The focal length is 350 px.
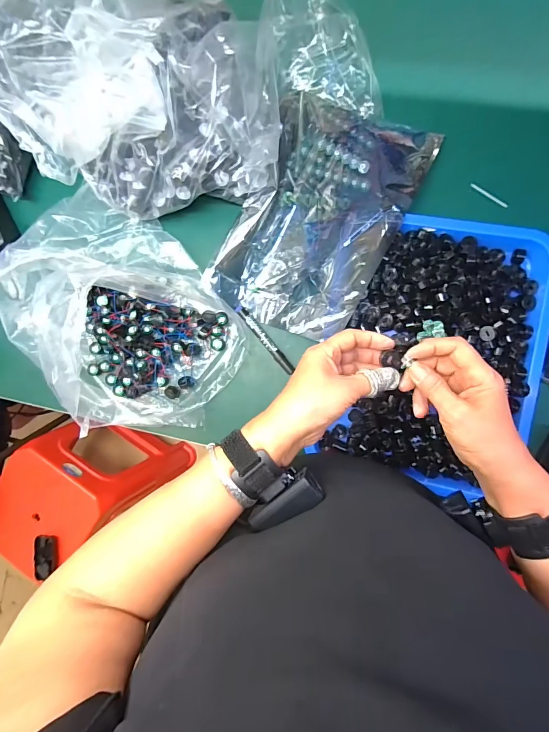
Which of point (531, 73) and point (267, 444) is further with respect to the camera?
point (531, 73)

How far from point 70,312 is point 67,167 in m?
0.17

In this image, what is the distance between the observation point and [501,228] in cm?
50.6

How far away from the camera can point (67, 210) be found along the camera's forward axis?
1.945ft

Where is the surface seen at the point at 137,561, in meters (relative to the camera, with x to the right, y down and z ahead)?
(-0.101, 0.143, 0.259)

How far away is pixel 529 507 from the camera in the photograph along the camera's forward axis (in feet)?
0.97

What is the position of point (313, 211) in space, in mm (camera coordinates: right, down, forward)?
(58, -229, 523)

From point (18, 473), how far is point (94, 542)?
2.813 ft

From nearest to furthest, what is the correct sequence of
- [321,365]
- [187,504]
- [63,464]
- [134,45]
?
[187,504] < [321,365] < [134,45] < [63,464]

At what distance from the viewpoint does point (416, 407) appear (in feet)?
1.11

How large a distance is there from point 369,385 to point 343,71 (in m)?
0.51

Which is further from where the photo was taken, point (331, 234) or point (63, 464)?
point (63, 464)

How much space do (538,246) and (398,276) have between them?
0.633 ft

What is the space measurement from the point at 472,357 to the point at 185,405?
0.42 meters

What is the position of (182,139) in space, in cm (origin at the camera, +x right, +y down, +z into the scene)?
(-12.5, -30.8, 48.2)

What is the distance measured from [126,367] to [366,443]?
395 millimetres

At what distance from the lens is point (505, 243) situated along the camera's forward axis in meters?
0.50

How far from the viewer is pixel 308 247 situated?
1.785 ft

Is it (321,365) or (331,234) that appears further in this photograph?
(331,234)

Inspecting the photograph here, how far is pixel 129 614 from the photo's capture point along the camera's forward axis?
24.0 centimetres

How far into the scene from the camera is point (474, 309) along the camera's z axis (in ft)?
1.59

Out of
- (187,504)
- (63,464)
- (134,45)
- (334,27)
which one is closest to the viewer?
(187,504)

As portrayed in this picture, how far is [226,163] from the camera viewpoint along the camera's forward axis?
488mm
